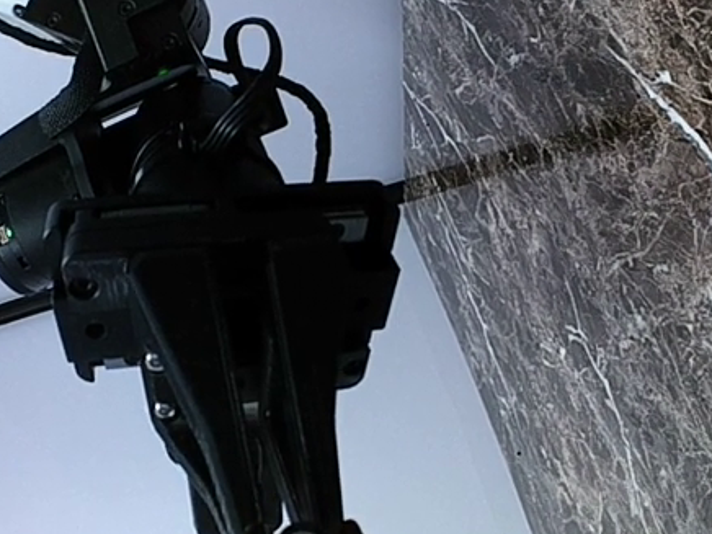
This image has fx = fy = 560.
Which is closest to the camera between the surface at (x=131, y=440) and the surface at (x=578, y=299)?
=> the surface at (x=578, y=299)
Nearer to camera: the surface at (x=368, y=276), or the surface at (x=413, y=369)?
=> the surface at (x=368, y=276)
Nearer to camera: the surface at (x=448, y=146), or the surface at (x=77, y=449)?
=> the surface at (x=448, y=146)
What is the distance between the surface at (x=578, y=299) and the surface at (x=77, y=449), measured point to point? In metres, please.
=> 0.769 m
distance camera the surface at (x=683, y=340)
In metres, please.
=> 0.284 m
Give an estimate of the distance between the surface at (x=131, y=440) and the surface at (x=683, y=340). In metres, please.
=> 0.772 m
